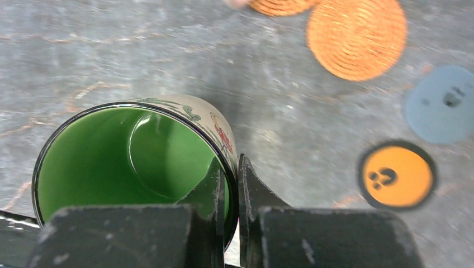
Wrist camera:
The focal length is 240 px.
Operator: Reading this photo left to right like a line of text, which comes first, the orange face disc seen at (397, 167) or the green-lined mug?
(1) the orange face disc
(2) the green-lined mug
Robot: 2
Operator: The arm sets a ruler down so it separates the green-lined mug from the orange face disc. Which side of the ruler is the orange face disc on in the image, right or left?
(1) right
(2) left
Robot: 1
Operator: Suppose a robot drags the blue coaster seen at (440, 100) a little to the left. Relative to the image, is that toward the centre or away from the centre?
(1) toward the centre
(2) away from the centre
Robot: 1
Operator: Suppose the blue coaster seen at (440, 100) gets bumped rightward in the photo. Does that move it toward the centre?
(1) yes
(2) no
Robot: 2
